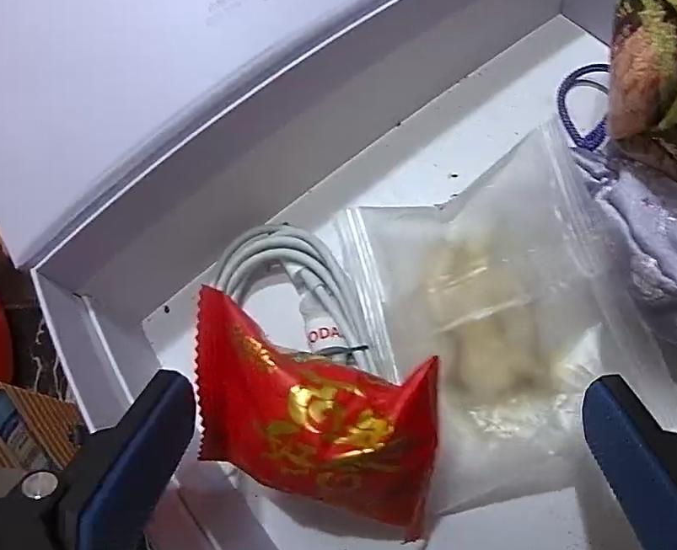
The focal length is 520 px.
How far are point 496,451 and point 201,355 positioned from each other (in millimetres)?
84

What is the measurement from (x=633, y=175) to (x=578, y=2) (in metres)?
0.10

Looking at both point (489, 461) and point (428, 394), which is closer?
point (428, 394)

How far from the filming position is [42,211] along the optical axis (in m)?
0.12

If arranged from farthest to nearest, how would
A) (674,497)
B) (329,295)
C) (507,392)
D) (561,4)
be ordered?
(561,4)
(329,295)
(507,392)
(674,497)

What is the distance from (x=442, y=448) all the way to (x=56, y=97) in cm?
14.8

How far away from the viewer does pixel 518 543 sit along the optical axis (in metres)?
0.13

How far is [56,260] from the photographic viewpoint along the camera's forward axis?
0.421ft

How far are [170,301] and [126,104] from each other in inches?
2.83

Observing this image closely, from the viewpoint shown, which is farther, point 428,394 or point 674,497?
point 428,394

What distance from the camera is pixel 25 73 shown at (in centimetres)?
12.5

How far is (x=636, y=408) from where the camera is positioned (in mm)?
89

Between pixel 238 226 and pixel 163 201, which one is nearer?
pixel 163 201

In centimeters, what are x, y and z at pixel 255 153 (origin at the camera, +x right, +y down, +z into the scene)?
(-2.5, -3.5, 14.8)

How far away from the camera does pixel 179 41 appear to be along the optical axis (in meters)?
0.13

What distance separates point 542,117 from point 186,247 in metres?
0.13

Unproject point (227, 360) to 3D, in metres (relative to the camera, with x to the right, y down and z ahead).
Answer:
(-0.026, 0.020, 0.120)

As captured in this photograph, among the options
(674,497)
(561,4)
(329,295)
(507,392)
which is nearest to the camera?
(674,497)

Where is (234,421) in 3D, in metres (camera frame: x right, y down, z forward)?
(-0.025, 0.035, 0.120)

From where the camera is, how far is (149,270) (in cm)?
15.7

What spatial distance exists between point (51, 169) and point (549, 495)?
0.17 metres

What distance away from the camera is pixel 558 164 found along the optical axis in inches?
4.89

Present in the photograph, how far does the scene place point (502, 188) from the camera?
0.12 meters
